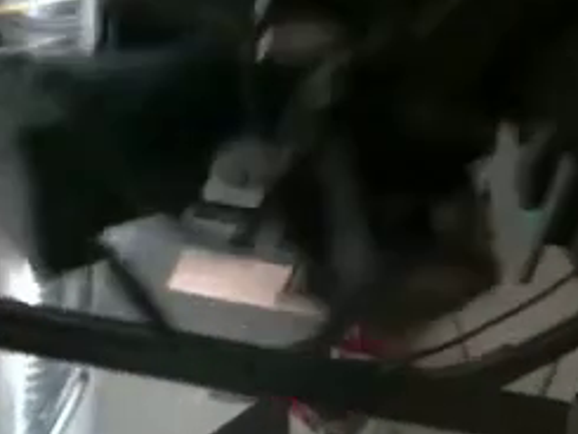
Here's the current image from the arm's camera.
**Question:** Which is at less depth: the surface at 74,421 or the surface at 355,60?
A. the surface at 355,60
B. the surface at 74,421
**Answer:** A

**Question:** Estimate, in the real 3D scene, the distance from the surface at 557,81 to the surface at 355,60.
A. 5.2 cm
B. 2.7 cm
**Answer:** A

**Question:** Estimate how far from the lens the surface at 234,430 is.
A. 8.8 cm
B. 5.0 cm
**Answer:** A

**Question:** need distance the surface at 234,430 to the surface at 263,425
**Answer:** 0.5 cm

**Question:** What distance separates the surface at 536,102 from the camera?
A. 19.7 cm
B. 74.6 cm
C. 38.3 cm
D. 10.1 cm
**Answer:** A

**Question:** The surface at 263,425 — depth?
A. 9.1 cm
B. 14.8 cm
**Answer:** A

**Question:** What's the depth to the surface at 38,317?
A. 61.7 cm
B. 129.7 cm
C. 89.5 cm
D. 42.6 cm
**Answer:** A

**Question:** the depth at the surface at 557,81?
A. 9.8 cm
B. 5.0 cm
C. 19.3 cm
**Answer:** C

